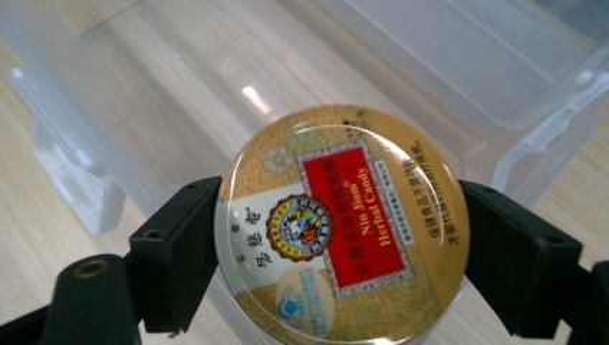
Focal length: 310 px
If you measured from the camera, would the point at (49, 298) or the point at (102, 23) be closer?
Looks like the point at (49, 298).
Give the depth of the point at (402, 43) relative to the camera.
Depth: 280 mm.
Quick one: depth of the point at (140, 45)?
The depth is 265 mm.
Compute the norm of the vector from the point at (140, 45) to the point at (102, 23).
Approximately 42 mm.
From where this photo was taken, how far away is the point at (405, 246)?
I'd estimate 71 mm.
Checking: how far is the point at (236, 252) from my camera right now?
Roughly 72 mm from the viewpoint.
